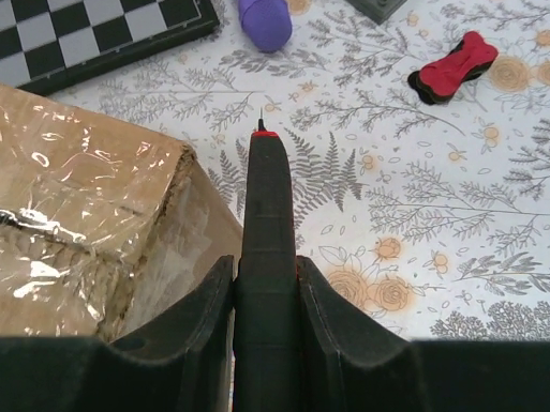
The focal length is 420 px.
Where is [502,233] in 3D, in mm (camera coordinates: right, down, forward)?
(196, 24, 363)

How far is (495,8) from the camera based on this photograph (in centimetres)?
42.4

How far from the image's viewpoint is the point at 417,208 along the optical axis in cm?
37.4

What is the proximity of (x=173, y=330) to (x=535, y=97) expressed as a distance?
1.406ft

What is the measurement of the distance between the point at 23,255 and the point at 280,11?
1.058ft

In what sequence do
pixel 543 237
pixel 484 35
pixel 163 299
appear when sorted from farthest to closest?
1. pixel 484 35
2. pixel 543 237
3. pixel 163 299

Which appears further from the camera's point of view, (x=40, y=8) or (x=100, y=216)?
(x=40, y=8)

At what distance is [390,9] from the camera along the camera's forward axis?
16.25 inches

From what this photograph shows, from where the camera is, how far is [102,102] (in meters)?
0.422

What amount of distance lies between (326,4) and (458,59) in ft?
0.479

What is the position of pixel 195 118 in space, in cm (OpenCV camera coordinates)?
(-7.7, -8.5, 41.1)

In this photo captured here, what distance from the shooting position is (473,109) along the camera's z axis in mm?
396

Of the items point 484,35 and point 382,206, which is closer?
point 382,206

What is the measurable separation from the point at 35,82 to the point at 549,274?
501 mm

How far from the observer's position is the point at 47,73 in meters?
0.411

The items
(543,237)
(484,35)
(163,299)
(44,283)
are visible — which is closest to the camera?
(44,283)

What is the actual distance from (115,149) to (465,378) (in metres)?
0.158

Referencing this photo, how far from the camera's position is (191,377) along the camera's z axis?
6.3 cm

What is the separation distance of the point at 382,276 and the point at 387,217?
2.06 inches

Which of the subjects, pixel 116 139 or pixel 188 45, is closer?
pixel 116 139

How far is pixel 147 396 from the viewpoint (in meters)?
0.047

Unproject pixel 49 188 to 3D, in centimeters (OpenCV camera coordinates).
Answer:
(-8.7, -0.7, 16.2)

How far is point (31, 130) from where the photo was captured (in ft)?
0.559
